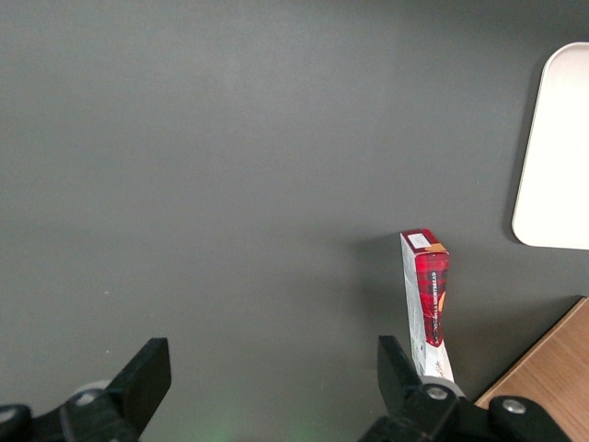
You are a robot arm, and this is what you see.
camera to the box at (x=430, y=298) distance pls
43.3 cm

Estimate, in the real 3D scene, the distance from the box at (x=430, y=298) to the surface at (x=454, y=234).
13.5 cm

At what distance from the camera does the surface at (x=233, y=326) appear?
58.7 cm

Could you estimate how far the surface at (x=513, y=30) is from the camera?
45.1 cm

In this image, is the surface at (x=454, y=234) over 30 cm away from the camera?
Yes

Does the camera see the surface at (x=244, y=115) at a greater distance than the surface at (x=60, y=359)?
No

Give me the direct distance from the surface at (x=233, y=326) to the surface at (x=244, y=115).
33.3 cm

